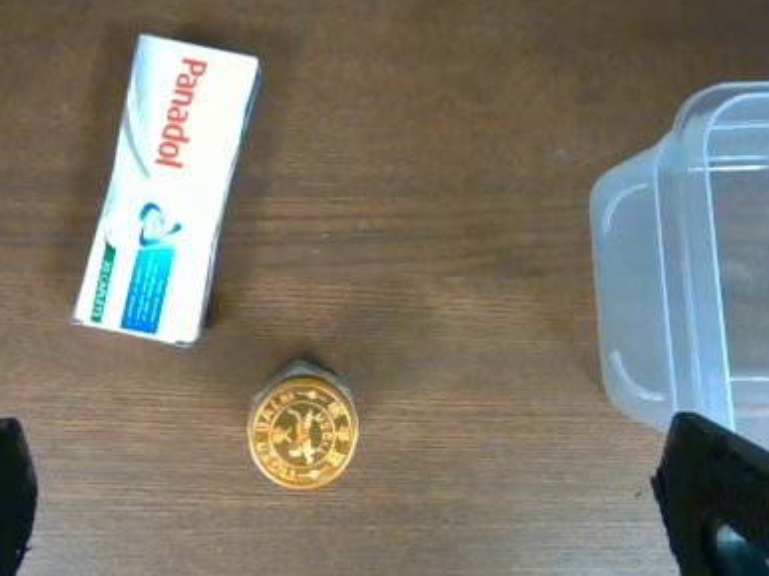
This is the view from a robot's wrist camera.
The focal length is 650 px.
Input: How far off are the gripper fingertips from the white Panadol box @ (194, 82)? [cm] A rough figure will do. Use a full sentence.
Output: Measured from the fingertips, the white Panadol box @ (194, 82) is 21 centimetres away.
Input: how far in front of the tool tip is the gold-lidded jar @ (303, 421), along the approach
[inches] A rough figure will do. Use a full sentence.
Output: The forward distance from the fingertips along the tool axis to the gold-lidded jar @ (303, 421) is 4 inches.
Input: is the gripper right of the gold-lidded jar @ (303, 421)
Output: yes
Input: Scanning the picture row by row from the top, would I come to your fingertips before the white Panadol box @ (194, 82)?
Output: No.
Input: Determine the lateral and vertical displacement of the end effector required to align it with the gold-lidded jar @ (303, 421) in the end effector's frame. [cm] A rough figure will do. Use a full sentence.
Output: The alignment correction needed for the gold-lidded jar @ (303, 421) in the gripper's frame is 2 centimetres to the left and 9 centimetres down.
